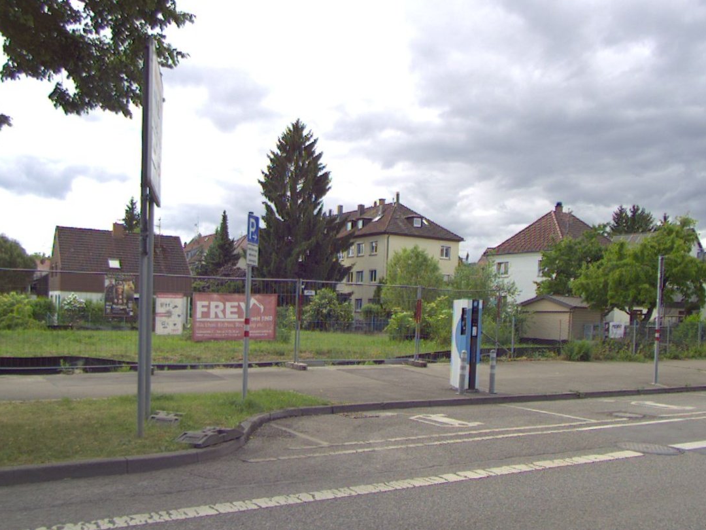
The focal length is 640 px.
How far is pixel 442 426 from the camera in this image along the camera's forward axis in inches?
343

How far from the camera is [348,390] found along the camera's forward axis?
36.9ft

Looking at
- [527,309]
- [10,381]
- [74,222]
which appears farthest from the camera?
[74,222]

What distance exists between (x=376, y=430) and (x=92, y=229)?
5304 cm

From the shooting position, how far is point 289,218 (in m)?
62.8

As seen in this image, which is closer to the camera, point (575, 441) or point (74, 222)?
point (575, 441)

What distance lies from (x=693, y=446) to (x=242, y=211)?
662cm

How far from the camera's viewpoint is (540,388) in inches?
509

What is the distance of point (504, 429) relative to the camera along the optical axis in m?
8.70

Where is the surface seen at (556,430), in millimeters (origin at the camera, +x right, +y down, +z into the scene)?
(2733, 2148, 8829)

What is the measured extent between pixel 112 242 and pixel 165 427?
171 ft

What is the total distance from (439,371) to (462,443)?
277 inches

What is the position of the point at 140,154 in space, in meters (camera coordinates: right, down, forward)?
(-2.27, -1.13, 6.81)

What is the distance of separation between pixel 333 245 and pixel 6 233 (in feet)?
112

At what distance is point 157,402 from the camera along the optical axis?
8.22m

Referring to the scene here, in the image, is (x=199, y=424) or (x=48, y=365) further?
(x=48, y=365)

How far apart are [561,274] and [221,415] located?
36381 mm

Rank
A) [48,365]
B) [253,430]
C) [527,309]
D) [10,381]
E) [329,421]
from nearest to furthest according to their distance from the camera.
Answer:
1. [253,430]
2. [329,421]
3. [10,381]
4. [48,365]
5. [527,309]

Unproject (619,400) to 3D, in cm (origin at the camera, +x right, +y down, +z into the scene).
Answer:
(491, 243, 1227)

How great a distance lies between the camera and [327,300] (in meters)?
54.3

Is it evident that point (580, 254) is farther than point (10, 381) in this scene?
Yes

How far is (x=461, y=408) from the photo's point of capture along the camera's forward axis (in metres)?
10.3

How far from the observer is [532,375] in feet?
49.0
